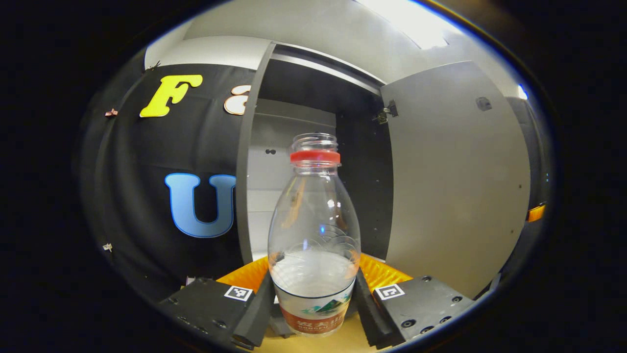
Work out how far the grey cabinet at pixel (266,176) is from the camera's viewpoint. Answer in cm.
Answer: It's 50.0 centimeters away.
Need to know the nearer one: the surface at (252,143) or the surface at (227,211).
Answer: That would be the surface at (252,143).
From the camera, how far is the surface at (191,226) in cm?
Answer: About 48.0 centimeters.
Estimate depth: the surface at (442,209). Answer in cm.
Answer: About 24.2 centimeters from the camera.
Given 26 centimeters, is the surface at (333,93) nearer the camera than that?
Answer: Nope.
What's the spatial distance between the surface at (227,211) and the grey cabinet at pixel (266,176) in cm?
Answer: My estimate is 26.8 centimeters.
